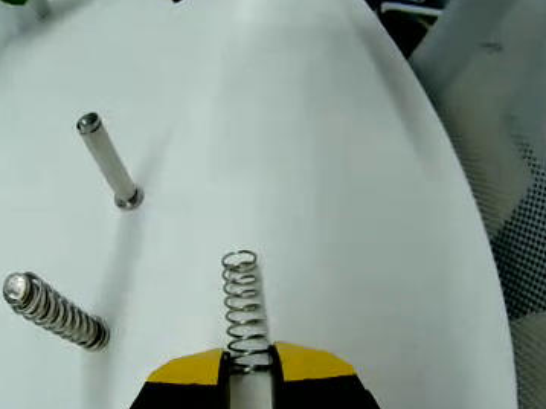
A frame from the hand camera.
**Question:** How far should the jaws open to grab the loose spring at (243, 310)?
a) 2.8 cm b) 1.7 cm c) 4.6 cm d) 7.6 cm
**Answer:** b)

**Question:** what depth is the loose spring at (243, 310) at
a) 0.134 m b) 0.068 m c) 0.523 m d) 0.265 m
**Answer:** a)

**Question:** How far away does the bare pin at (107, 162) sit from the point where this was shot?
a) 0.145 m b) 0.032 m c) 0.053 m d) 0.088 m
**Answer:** a)

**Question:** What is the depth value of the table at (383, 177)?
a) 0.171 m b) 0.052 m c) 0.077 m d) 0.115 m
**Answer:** a)

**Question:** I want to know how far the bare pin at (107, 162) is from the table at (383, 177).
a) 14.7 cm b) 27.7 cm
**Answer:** a)

